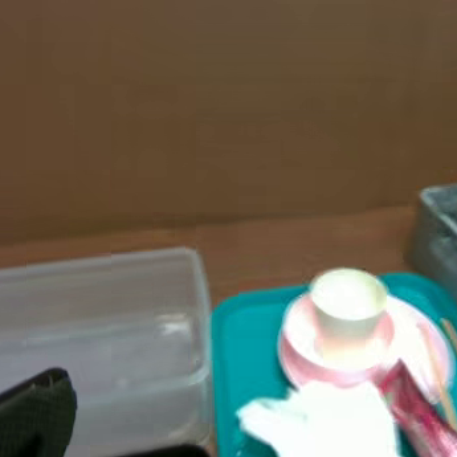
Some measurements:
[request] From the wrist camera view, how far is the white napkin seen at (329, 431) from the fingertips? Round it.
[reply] Roughly 13 inches.
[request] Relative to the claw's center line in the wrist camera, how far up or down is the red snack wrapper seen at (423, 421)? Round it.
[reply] Down: 10 inches.
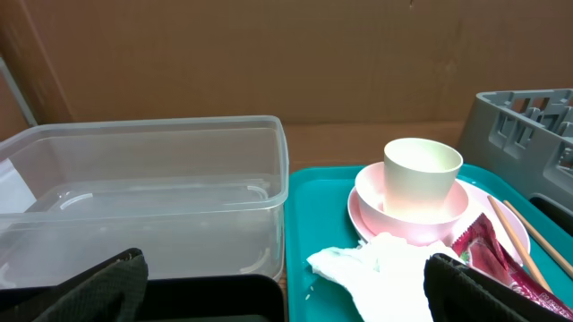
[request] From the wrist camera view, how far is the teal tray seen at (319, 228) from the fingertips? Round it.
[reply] Roughly 10 inches.
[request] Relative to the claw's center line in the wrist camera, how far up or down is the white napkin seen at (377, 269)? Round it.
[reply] Down: 5 inches.
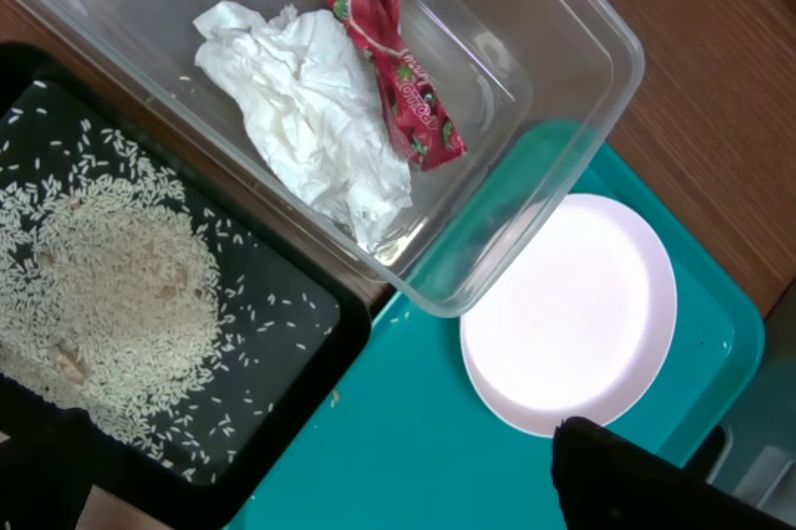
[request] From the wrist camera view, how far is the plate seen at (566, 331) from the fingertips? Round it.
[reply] Roughly 13 inches.
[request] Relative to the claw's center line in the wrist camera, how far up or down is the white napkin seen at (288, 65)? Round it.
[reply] Up: 2 inches.
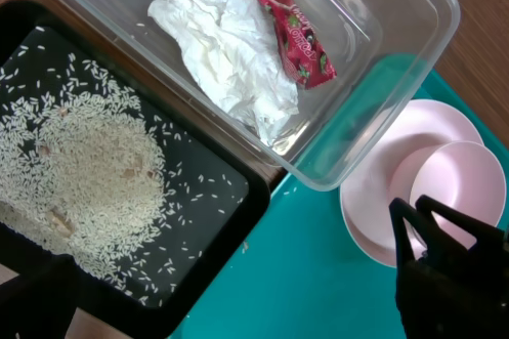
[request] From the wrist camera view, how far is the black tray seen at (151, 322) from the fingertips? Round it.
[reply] Roughly 11 inches.
